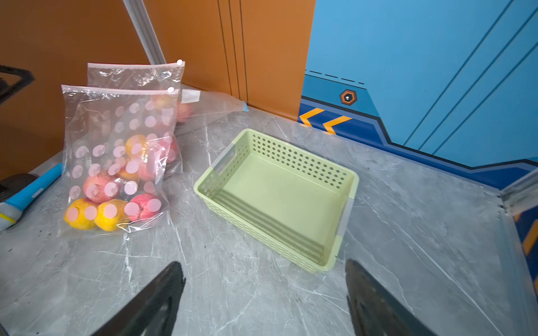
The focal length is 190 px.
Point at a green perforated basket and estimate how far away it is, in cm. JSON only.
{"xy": [282, 193], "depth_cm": 47.1}
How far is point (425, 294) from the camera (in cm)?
34.6
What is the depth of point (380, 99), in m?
0.495
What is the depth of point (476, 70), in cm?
37.6
